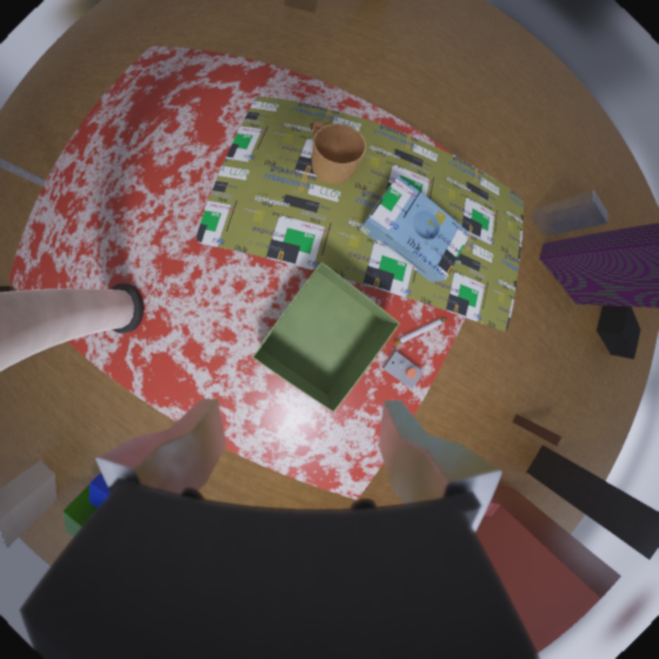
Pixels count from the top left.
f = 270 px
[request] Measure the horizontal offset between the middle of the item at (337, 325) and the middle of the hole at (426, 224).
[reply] About 25 centimeters.
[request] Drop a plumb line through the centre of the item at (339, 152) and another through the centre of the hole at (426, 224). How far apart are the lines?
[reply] About 19 centimeters.
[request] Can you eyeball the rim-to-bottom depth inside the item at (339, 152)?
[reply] About 7 centimeters.
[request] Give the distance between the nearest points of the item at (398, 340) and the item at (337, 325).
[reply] About 4 centimeters.
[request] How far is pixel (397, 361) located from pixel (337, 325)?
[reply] About 12 centimeters.
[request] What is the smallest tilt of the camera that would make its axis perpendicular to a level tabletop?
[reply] About 9 degrees.
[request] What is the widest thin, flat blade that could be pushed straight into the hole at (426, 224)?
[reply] About 5 centimeters.
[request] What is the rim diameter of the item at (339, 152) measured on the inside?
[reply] About 8 centimeters.
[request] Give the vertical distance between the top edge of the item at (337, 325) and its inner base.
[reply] About 8 centimeters.
